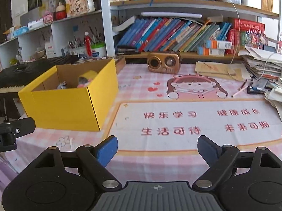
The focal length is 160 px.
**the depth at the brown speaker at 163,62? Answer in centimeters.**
63 centimeters.

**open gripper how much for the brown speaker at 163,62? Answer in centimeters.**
8 centimeters.

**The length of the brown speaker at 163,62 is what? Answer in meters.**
0.14 meters.

